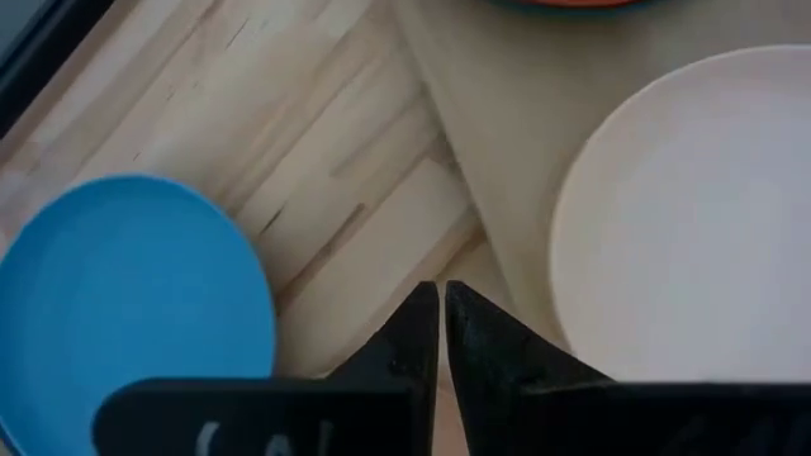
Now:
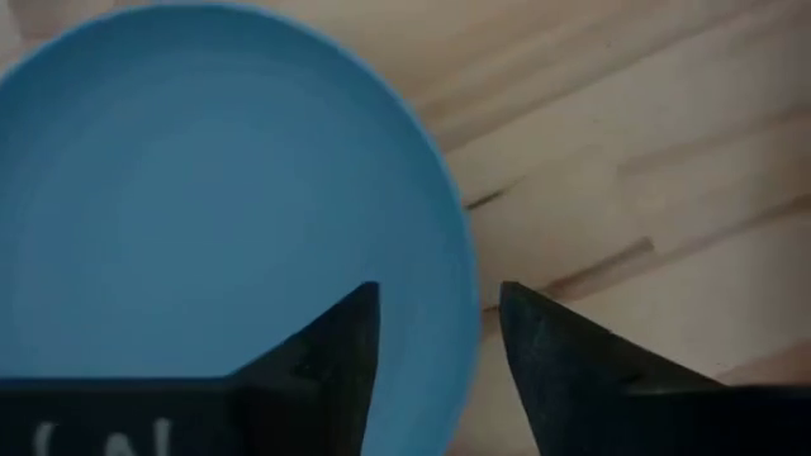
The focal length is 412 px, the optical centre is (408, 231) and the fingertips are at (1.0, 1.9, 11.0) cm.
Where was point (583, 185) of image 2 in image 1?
[318, 190]
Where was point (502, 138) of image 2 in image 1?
[270, 184]
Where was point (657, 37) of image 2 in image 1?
[327, 97]
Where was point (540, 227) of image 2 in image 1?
[305, 222]
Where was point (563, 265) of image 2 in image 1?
[322, 238]
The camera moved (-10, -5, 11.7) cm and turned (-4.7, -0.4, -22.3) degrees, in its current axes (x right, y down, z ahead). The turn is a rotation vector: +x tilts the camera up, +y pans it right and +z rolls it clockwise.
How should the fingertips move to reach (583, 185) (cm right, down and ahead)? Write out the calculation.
Same point in image 1: (318, 190)
Lens distortion: small
With the camera's turn undone = (318, 190) rotated by (4.7, 0.4, 22.3) degrees = (349, 125)
Shift in x = 349 - 583 = -234 px
Pixels from centre = 349 - 408 = -59 px
Depth = (focal length × move right - pixels from centre × move ahead) / shift = (412 × (-10) - (-59) × 11.7) / (-234) = (-4120 - (-690.3)) / (-234) = -3429.7 / (-234) = 14.7 cm
Right of the camera = (x - centre x) × depth / focal length = (583 - 408) × 14.7 / 412 = 6.2 cm
Down from the camera = (y - centre y) × depth / focal length = (185 - 231) × 14.7 / 412 = -1.6 cm
From the fingertips = (right, down, depth) - fingertips = (6.2, -1.6, 14.7) - (1.0, 1.9, 11.0) = (5.2, -3.5, 3.7) cm
Is that point where the fingertips would close? no
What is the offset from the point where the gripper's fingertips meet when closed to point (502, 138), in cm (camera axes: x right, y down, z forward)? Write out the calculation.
Same point in image 1: (270, 184)
Lens distortion: small
With the camera's turn undone = (270, 184) rotated by (4.7, 0.4, 22.3) degrees = (306, 101)
Shift in x = 306 - 502 = -196 px
Pixels from centre = 306 - 408 = -102 px
Depth = (focal length × move right - pixels from centre × move ahead) / shift = (412 × (-10) - (-102) × 11.7) / (-196) = (-4120 - (-1193.4)) / (-196) = -2926.6 / (-196) = 14.9 cm
Right of the camera = (x - centre x) × depth / focal length = (502 - 408) × 14.9 / 412 = 3.4 cm
Down from the camera = (y - centre y) × depth / focal length = (138 - 231) × 14.9 / 412 = -3.4 cm
From the fingertips = (right, down, depth) - fingertips = (3.4, -3.4, 14.9) - (1.0, 1.9, 11.0) = (2.4, -5.3, 3.9) cm
Is that point where the fingertips would close? no
